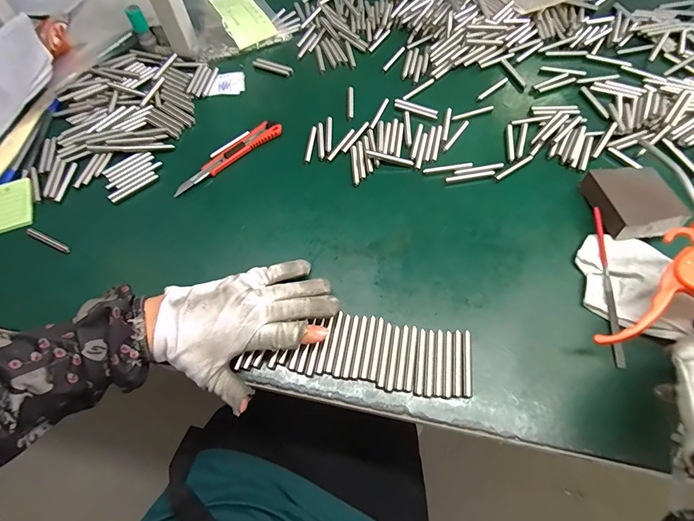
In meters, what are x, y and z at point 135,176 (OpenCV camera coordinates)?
(-0.260, -0.104, 0.452)

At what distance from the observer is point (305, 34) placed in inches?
22.80

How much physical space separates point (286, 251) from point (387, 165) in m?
0.165

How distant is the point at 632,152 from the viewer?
1.497 ft

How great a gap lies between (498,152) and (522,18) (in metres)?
0.281

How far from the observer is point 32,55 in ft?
1.651

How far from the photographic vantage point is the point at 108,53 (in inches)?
21.90

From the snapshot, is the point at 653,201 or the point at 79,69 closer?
the point at 653,201

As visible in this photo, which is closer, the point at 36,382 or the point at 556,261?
the point at 36,382

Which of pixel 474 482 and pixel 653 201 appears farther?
pixel 474 482

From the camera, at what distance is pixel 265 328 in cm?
32.2

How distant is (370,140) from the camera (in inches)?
18.33

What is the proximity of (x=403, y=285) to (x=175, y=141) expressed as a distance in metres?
0.352

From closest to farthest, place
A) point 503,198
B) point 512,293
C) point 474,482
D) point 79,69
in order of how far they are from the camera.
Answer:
point 512,293, point 503,198, point 79,69, point 474,482

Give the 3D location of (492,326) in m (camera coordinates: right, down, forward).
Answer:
(0.140, 0.063, 0.360)

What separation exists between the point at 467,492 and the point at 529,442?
0.961 m

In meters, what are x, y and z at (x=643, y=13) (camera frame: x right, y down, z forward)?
(0.460, -0.384, 0.584)

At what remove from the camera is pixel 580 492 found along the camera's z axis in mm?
941

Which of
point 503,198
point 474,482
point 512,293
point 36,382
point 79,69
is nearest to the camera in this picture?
point 36,382

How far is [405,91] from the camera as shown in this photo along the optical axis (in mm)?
513

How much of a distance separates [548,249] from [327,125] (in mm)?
300

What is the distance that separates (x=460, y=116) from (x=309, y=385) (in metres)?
0.381

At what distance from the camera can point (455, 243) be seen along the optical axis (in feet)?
1.314
